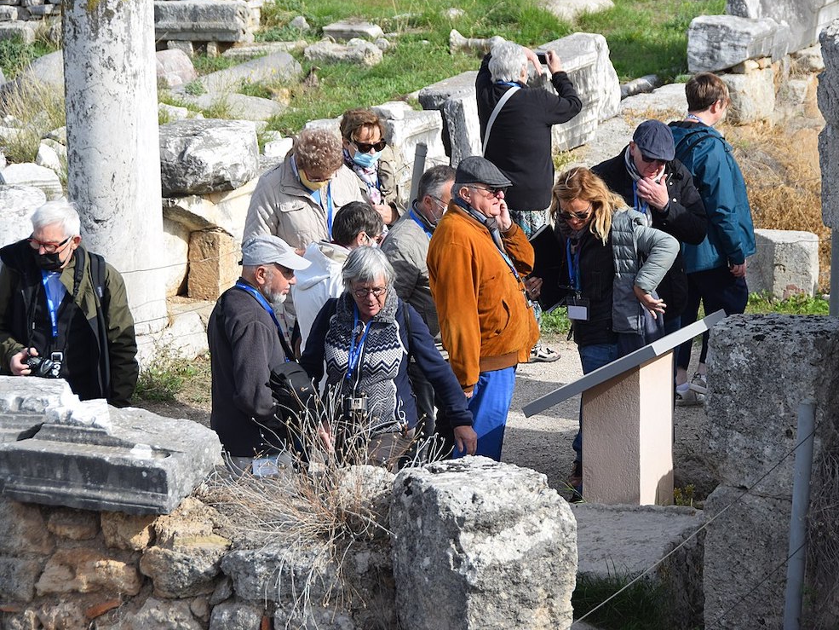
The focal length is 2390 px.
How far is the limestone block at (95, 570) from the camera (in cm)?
857.8
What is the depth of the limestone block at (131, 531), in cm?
841.4
